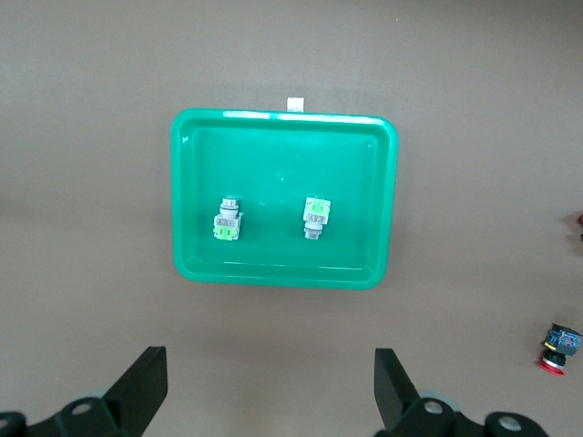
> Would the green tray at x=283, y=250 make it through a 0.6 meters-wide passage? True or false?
true
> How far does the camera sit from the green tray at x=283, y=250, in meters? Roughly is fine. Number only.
0.58
